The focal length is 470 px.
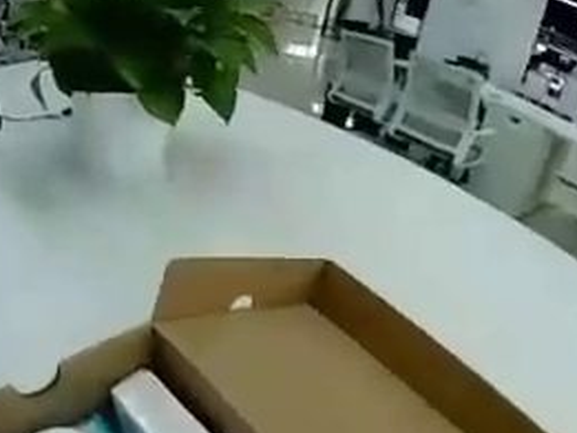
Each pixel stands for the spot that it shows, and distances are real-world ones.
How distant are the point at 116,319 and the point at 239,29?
384mm

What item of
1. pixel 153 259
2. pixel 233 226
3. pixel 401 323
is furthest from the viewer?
pixel 233 226

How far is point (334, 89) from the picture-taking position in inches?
130.12

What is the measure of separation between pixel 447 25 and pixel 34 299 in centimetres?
550.9

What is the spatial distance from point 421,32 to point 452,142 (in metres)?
3.074

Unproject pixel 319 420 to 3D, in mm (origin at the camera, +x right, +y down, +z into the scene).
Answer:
(17, 107, 228)

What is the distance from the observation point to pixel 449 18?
4882 mm

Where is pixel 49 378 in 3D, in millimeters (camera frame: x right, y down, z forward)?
(-183, 113, 305)

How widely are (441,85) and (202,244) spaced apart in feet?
8.502

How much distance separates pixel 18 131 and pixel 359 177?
2.072ft

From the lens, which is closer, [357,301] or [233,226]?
[357,301]

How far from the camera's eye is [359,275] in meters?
0.515

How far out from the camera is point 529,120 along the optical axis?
264.3 cm

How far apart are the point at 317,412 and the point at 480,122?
9.537 ft

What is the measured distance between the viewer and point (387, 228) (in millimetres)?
637

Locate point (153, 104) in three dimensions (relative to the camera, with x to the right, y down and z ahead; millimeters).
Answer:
(-159, -142, 543)

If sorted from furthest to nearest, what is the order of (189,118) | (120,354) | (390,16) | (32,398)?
(390,16) > (189,118) > (120,354) > (32,398)

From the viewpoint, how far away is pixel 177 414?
9.01 inches

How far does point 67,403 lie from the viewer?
220 mm

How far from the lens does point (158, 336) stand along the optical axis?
250 mm

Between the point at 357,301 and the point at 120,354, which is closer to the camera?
the point at 120,354

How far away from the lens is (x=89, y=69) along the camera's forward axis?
514 millimetres

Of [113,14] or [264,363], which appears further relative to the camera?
[113,14]
